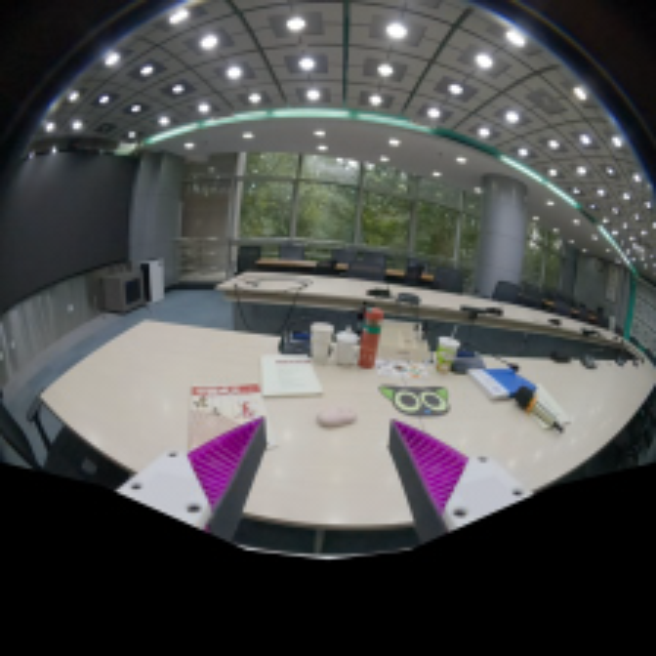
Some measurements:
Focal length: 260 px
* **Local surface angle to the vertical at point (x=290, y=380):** 88 degrees
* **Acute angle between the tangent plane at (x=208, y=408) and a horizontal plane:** 2 degrees
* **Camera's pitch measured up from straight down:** 70 degrees
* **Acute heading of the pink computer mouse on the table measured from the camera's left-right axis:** 10 degrees
